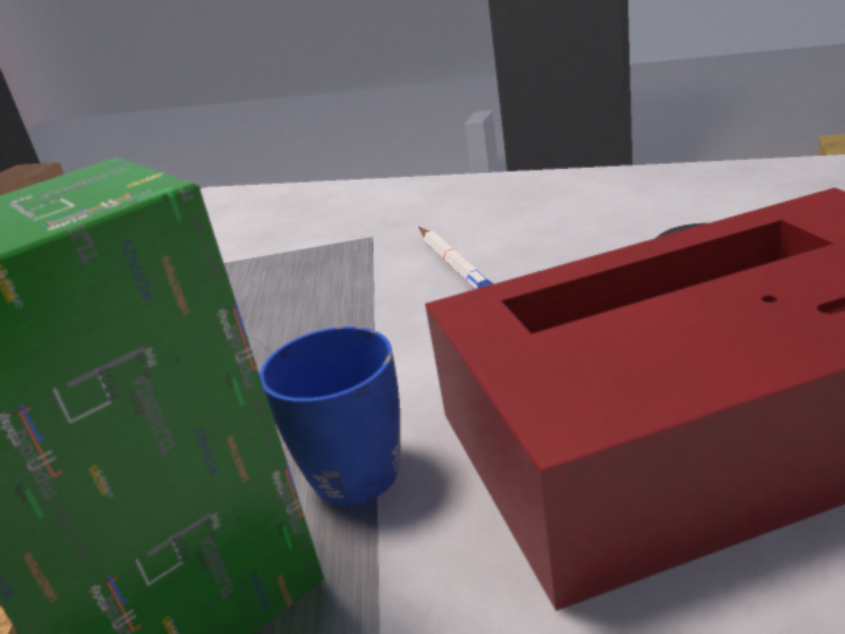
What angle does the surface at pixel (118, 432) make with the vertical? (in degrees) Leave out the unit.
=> 0
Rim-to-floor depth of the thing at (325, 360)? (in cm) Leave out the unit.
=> 5
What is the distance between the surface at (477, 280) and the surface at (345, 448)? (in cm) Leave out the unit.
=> 16
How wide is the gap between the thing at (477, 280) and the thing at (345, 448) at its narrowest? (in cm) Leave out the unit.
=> 11
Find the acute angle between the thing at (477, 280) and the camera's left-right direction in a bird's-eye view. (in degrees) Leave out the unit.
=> 70
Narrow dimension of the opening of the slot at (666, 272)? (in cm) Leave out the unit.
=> 3
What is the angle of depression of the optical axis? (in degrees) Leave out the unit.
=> 29
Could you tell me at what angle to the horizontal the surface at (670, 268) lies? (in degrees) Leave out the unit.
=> 90
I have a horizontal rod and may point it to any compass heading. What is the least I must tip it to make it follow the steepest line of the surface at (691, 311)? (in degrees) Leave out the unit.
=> 0
